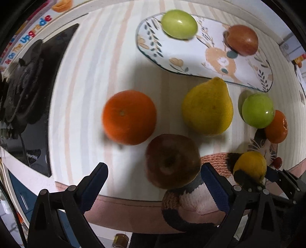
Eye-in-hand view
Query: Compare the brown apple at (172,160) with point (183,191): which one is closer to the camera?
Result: the brown apple at (172,160)
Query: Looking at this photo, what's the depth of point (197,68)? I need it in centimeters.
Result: 14.7 centimeters, roughly.
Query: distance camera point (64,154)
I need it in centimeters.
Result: Its depth is about 16.1 centimeters.
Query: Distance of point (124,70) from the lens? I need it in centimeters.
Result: Estimated at 16.1 centimeters.
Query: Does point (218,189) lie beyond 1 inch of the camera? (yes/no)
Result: Yes
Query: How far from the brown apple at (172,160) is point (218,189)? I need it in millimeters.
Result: About 49 millimeters apart.
